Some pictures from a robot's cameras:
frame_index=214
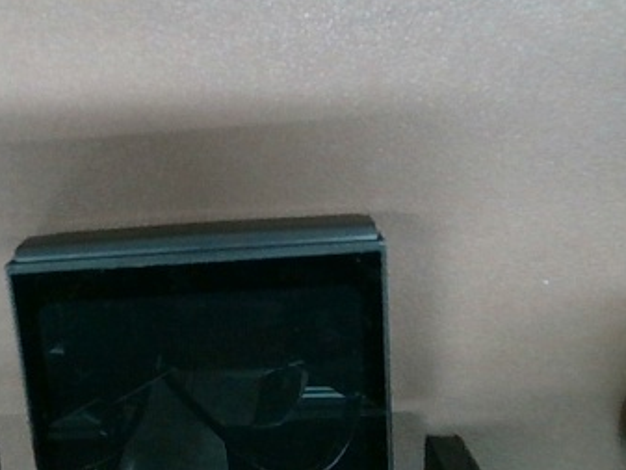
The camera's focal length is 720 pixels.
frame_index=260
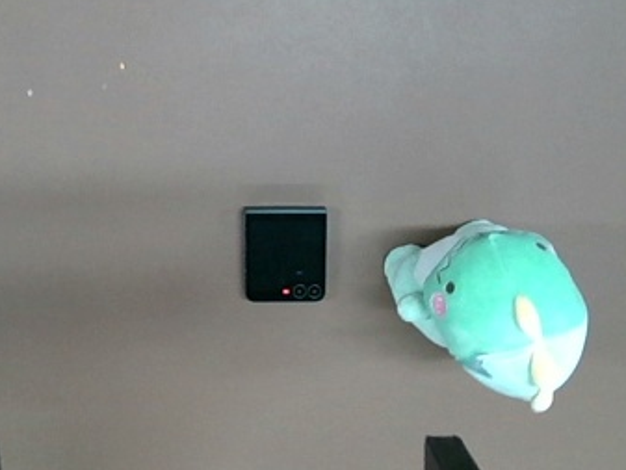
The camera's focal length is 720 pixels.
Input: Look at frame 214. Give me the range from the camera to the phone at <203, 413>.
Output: Roughly 14.0cm
